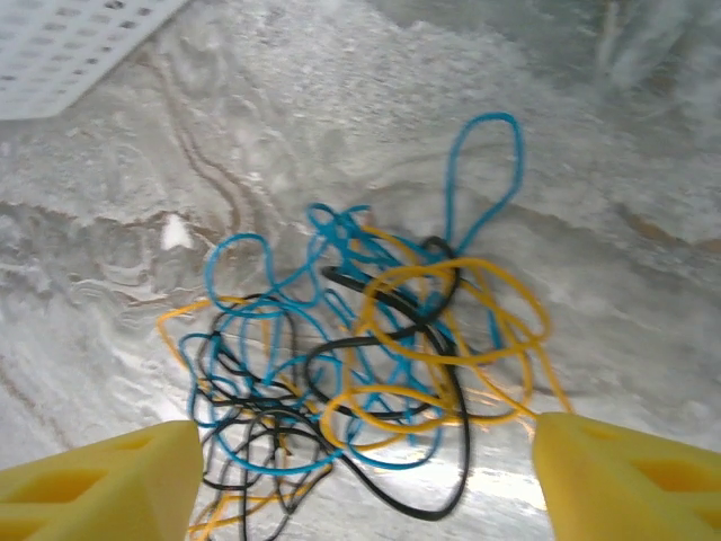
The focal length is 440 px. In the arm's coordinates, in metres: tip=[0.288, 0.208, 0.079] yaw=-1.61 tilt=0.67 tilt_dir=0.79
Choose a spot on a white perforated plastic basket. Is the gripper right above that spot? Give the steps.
White perforated plastic basket: at (59, 44)
Where the gripper would land: (462, 373)
Gap right in the image ≈ -0.156 m
Gap up in the image ≈ 0.132 m
Image right, in the arm's axes = (cos(yaw), sin(yaw)) = (cos(-1.61), sin(-1.61)) = (-0.039, -0.999)
Image up, in the arm's axes = (-sin(yaw), cos(yaw)) = (0.999, -0.039)
Move = gap right × image right + gap up × image up = -0.156 × (-0.039, -0.999) + 0.132 × (0.999, -0.039) = (0.138, 0.151) m
New position = tip + move = (0.288, 0.208) + (0.138, 0.151) = (0.426, 0.359) m
Length of the move = √(0.138² + 0.151²) = 0.205 m
Lined up (within 0.02 m)? 0.205 ≥ 0.02, so no
